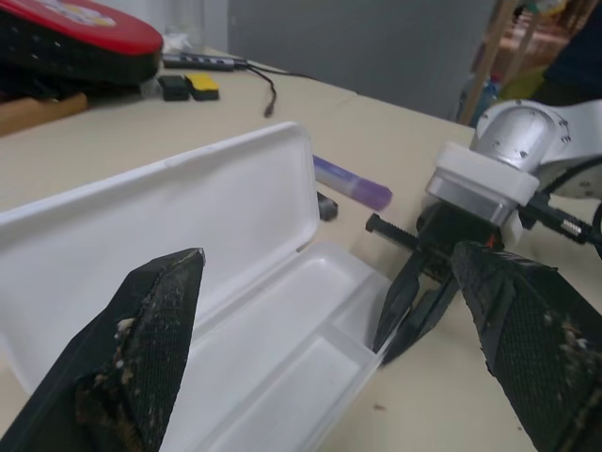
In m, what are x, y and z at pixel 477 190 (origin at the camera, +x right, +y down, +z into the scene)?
(0.090, -0.019, 0.188)

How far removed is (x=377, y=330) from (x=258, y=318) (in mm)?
76

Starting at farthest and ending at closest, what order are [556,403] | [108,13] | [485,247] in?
[108,13]
[485,247]
[556,403]

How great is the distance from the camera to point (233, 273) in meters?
0.256

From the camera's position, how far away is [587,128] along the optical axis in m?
0.229

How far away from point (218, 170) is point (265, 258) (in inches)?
3.19

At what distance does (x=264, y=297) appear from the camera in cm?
25.5

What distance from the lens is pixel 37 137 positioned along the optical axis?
410 millimetres

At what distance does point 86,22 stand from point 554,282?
0.549 meters

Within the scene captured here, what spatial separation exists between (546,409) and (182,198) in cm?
18.8

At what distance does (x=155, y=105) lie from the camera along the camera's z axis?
1.671 feet

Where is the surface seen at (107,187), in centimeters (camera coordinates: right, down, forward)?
(-8.9, -1.8, 17.0)

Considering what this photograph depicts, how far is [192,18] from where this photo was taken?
697 millimetres

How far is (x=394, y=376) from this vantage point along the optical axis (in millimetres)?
225

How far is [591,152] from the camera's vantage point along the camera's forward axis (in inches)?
8.80

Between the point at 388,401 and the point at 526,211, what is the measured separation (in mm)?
131

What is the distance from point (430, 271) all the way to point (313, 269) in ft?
0.291

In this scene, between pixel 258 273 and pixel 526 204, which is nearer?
pixel 526 204

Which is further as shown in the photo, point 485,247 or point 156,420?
point 485,247

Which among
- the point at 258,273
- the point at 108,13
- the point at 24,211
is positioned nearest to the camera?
the point at 24,211

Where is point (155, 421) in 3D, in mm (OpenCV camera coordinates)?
(-27, 36, 68)

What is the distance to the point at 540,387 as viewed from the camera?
0.067 metres

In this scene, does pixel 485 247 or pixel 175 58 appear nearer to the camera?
pixel 485 247
